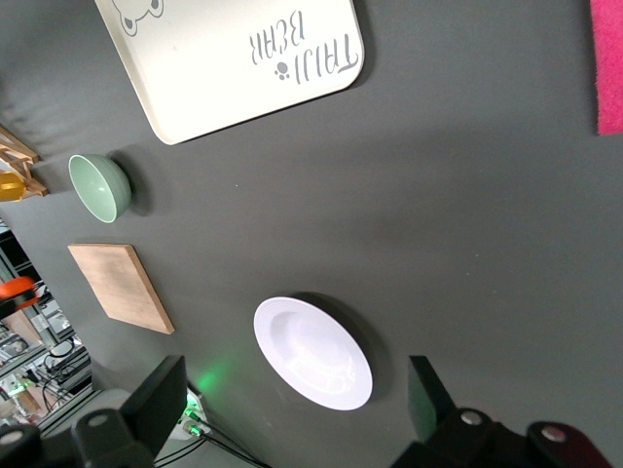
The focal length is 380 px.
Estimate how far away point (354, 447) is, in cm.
70.0
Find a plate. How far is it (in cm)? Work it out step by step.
Position in the image: (314, 355)
Edge pixels: (262, 302), (363, 403)
Span in the image = √((363 - 262)² + (403 - 302)²) = 143 px
Real span ≈ 21.6 cm
Distance from the camera = focal length × real span / span in the image = 380 × 21.6 / 143 = 57.4 cm
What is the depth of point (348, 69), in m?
0.376
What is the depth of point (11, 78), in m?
0.787
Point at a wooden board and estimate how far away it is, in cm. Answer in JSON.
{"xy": [113, 270], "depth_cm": 92.4}
